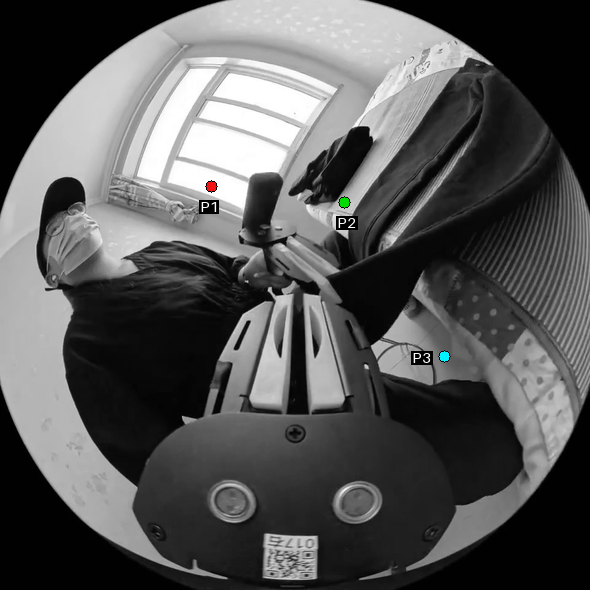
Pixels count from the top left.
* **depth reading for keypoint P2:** 64 centimetres
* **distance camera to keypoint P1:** 170 centimetres
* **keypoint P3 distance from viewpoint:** 73 centimetres
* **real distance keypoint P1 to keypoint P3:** 270 centimetres
